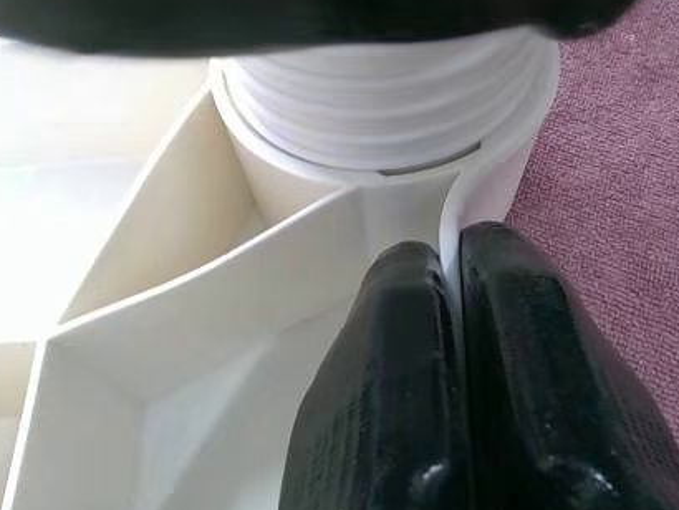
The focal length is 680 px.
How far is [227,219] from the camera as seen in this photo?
160 millimetres

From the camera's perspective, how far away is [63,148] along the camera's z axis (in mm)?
190

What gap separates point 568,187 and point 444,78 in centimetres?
7.7

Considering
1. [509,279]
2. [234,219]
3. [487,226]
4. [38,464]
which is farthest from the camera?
[234,219]

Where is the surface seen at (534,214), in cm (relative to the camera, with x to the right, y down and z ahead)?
(4.6, -1.0, 15.6)

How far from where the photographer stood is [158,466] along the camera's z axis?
0.158 meters

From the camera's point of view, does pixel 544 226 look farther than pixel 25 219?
No

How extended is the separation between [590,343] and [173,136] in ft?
0.345

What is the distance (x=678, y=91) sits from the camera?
0.166m

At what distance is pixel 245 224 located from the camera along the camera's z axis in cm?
16.3

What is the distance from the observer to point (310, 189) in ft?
0.391

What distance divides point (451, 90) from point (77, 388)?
0.098 metres

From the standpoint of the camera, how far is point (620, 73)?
172mm

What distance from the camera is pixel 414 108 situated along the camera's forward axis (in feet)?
0.317

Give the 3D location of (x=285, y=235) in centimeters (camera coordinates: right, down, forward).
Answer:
(-1.0, -0.4, 12.7)

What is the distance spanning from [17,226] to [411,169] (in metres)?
0.134

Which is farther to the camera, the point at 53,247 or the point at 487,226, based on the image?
the point at 53,247

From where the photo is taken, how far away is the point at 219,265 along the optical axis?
0.133 m

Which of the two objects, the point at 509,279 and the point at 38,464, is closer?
the point at 509,279

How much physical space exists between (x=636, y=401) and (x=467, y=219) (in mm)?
52

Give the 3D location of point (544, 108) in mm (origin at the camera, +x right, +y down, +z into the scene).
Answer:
(36, -26, 114)

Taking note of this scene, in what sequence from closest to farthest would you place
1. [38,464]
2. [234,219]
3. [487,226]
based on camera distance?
[487,226], [38,464], [234,219]

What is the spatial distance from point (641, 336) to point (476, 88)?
2.94 inches
